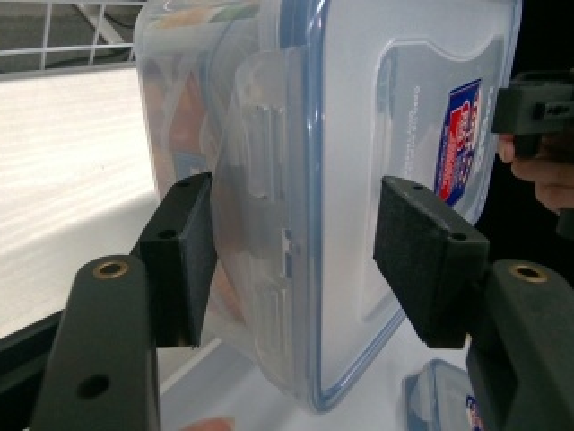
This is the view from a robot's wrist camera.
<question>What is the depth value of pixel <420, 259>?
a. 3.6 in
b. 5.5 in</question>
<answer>a.</answer>
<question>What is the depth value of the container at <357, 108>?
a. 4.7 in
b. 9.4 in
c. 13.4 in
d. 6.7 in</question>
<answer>a.</answer>
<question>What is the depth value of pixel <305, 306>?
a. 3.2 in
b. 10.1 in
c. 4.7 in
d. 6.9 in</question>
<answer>c.</answer>
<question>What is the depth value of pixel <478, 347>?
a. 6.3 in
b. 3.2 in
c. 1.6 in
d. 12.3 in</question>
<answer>b.</answer>
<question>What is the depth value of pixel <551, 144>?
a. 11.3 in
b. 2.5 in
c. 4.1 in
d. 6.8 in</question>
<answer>a.</answer>
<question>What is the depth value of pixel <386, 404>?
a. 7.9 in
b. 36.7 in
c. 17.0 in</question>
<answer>c.</answer>
